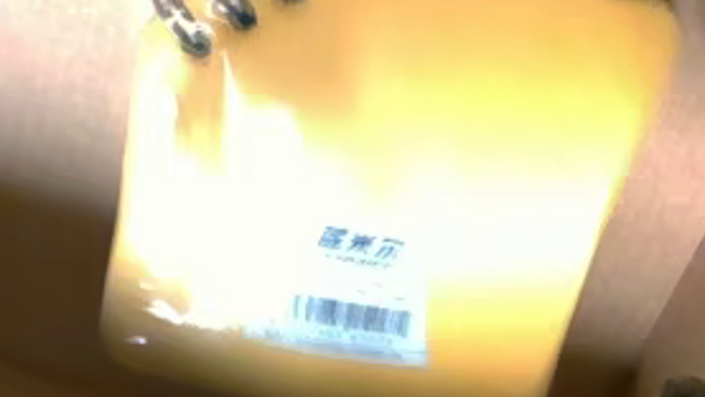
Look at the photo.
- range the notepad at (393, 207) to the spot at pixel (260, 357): 38 mm
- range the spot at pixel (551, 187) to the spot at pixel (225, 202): 51 mm
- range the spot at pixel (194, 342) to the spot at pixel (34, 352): 42 mm
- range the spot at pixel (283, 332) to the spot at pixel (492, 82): 56 mm
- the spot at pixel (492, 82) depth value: 124 mm
